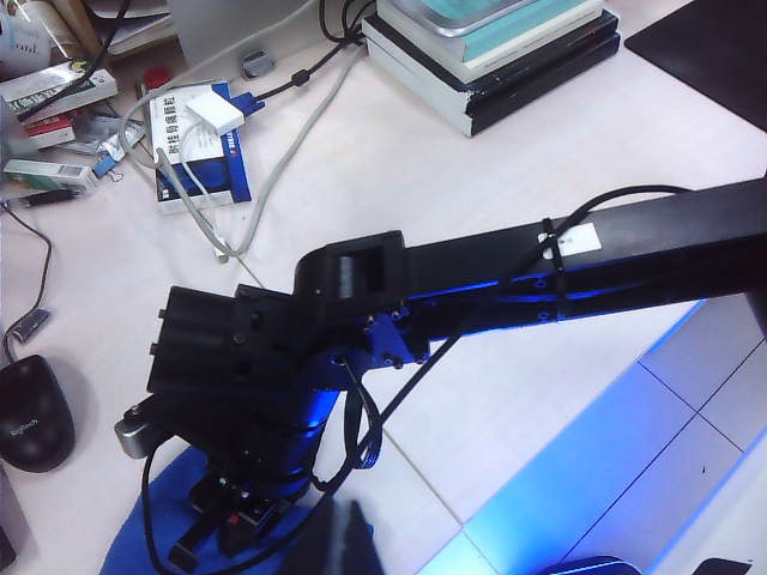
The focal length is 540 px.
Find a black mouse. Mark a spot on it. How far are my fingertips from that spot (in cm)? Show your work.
Where the fingertips would meet: at (340, 506), depth ≈ 9.5 cm
Black mouse: at (34, 413), depth ≈ 45.3 cm
Ahead = object depth - fingertip depth = 45.3 - 9.5 = 35.8 cm
Right of the fingertips ≈ -28.9 cm
Down from the fingertips ≈ 6.6 cm
Distance = √(ahead² + right² + down²) = √(35.8² + (-28.9)² + 6.6²) = 46.5 cm
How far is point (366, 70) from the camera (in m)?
0.761
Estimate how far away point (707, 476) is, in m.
1.242
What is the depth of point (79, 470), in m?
0.460
